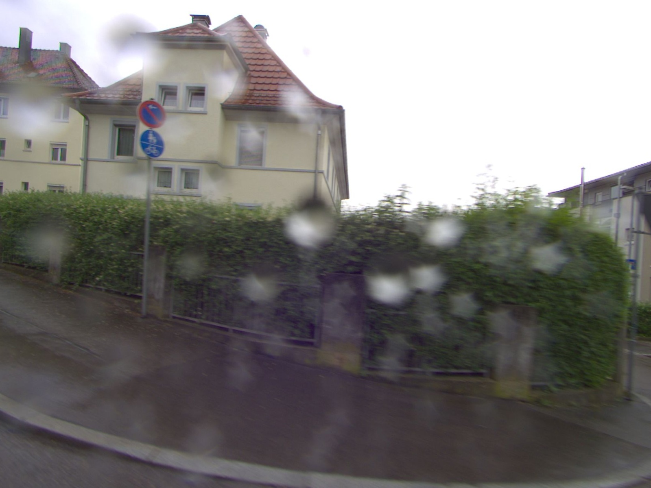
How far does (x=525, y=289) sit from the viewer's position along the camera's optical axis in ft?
16.5

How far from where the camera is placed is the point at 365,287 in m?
4.77

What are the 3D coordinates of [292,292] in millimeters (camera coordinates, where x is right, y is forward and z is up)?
(-418, 5051, -585)

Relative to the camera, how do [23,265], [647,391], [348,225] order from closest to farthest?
[348,225], [647,391], [23,265]

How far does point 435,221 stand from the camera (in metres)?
5.30

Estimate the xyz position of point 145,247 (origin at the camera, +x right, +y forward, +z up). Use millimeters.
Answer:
(-2929, 6542, -60)

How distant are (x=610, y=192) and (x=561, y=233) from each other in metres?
24.6

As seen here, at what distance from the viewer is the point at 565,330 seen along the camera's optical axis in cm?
525

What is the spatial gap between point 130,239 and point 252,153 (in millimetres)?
8063

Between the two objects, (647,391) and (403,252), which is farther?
(647,391)

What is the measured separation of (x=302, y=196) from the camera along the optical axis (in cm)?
1391

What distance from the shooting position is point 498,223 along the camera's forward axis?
5.32 metres

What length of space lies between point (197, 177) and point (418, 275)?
35.3 ft

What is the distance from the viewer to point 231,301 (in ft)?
17.8

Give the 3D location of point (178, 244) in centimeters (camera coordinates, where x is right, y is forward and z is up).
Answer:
(-222, 606, -1)

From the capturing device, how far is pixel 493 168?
5322 millimetres

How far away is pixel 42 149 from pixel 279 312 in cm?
2973

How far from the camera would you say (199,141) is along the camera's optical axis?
13.6 m

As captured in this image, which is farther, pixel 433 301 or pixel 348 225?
pixel 348 225

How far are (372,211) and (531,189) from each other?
2.22 m

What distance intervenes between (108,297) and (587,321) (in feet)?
24.5

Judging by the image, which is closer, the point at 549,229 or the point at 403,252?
the point at 403,252

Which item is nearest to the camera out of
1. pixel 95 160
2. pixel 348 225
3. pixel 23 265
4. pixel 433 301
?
pixel 433 301
